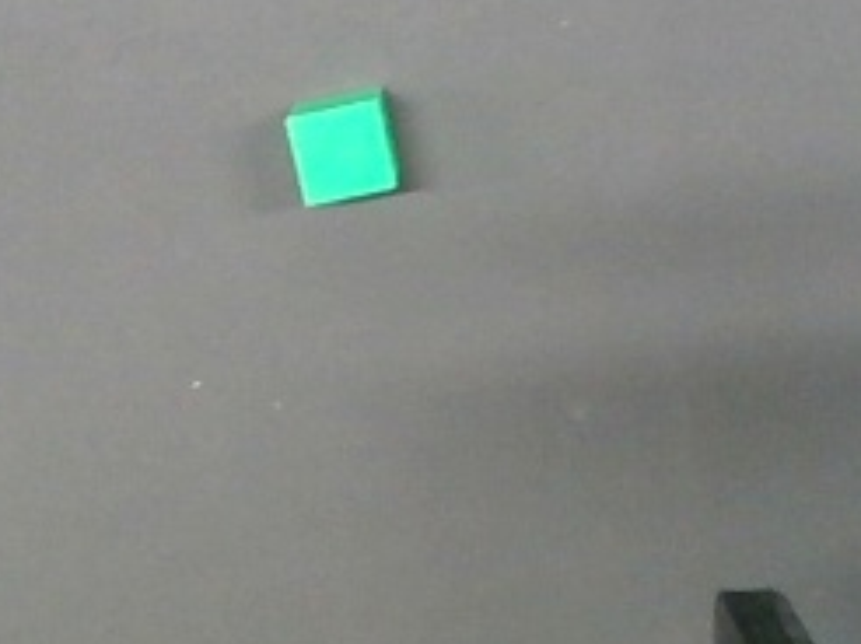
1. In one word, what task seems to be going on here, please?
Grasping
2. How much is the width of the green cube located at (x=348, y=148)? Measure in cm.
4.0
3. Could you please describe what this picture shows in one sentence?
A bright green cube sits on a plain grey surface, with the tip of a dark gripper finger visible at the bottom right edge.
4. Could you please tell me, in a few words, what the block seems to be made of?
Plastic or painted wood
